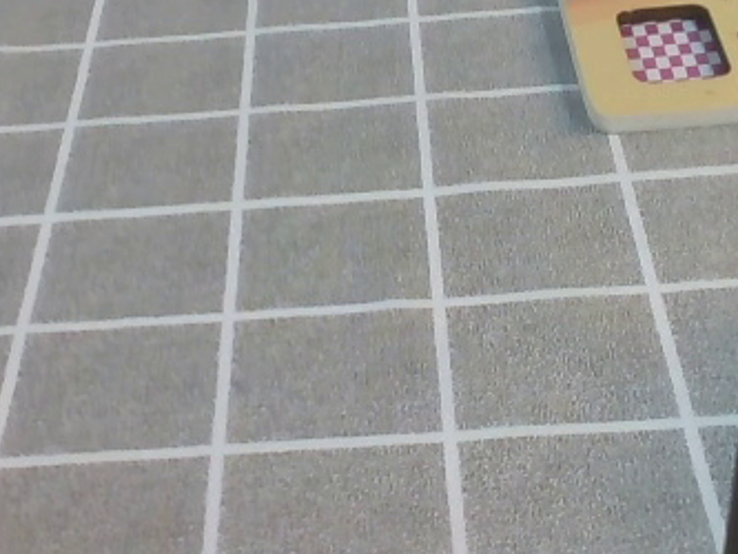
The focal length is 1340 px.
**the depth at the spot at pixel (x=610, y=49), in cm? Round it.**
Roughly 35 centimeters.

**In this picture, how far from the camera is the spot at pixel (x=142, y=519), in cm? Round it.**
Roughly 26 centimeters.

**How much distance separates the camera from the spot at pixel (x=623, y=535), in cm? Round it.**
Roughly 25 centimeters.

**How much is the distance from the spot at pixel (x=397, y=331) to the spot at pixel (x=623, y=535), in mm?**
Roughly 68 millimeters.

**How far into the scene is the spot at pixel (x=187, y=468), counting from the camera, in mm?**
Roughly 271 millimeters.

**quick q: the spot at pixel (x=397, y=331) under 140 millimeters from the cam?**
Nope.

